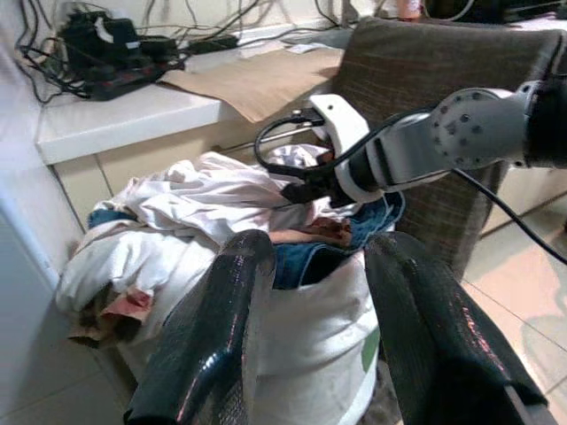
Q1. What's the range from the camera to the spot at (x=154, y=141)? I need it in mm.
A1. approx. 606 mm

Q2. Would you say the spot at (x=452, y=246) sits under 900 mm away from the camera?
A2. yes

Q3. Measure how far the spot at (x=452, y=246) and the spot at (x=490, y=43) are from each other. I need it in mm.
A3. approx. 274 mm

Q4. Say how far the spot at (x=303, y=50) is from the spot at (x=49, y=84). I need it in mm.
A4. approx. 563 mm

Q5. What depth would a depth sensor at the camera report for the spot at (x=34, y=226)? I need it in mm.
A5. approx. 369 mm

